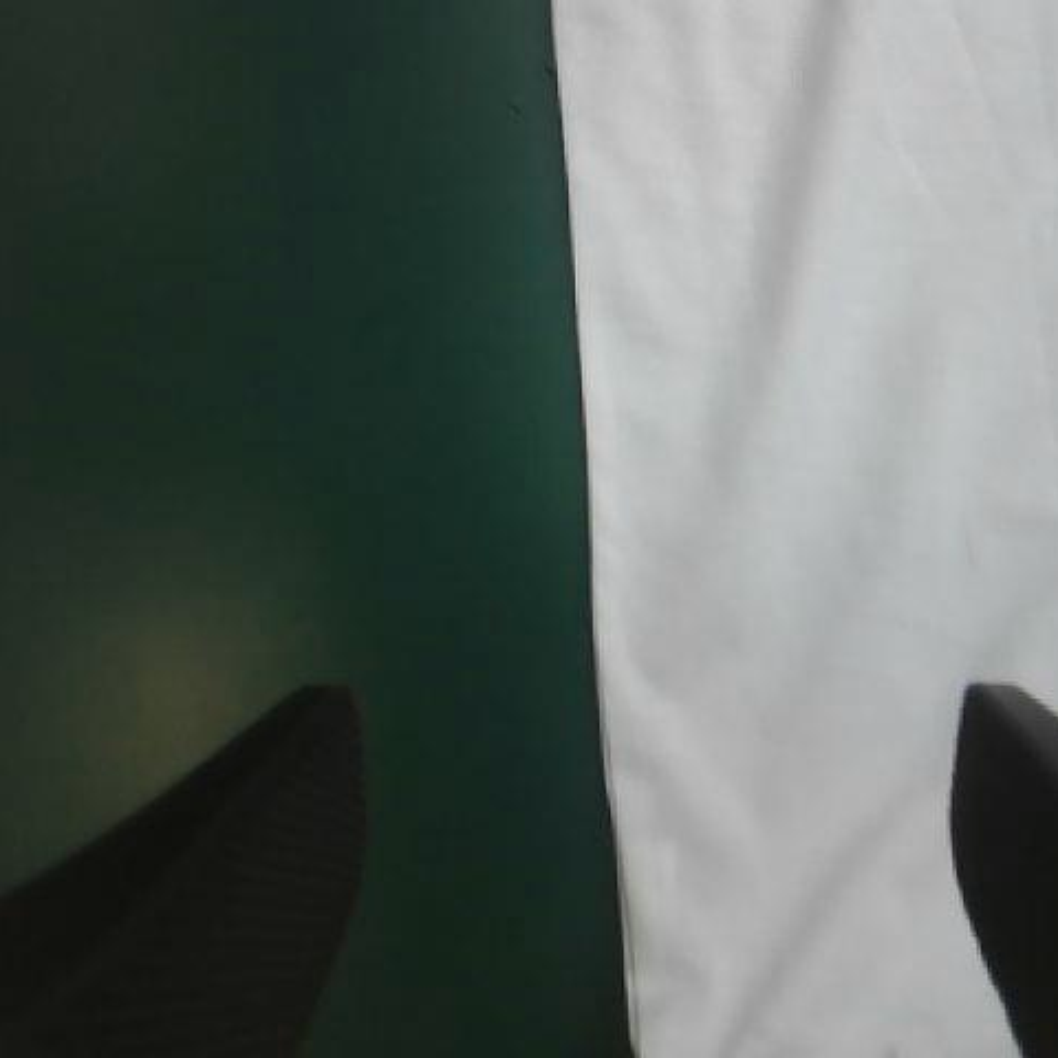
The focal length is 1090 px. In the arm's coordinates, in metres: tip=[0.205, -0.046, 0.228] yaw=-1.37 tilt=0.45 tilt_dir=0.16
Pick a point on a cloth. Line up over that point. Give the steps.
Cloth: pixel (977, 307)
Going straight down, the gripper lands at: (651, 650)
Gap right in the image ≈ 0.086 m
Gap up in the image ≈ 0.085 m
Image right, in the arm's axes = (cos(yaw), sin(yaw)) = (cos(-1.37), sin(-1.37)) = (0.199, -0.980)
Image up, in the arm's axes = (-sin(yaw), cos(yaw)) = (0.980, 0.199)
Move = gap right * image right + gap up * image up = 0.086 * (0.199, -0.980) + 0.085 * (0.980, 0.199) = (0.100, -0.067) m
New position = tip + move = (0.205, -0.046) + (0.100, -0.067) = (0.305, -0.113) m
Distance to move = sqrt(0.100^2 + (-0.067)^2) = 0.120 m
Already lined up (within 0.02 m)? 0.120 >= 0.02, so no
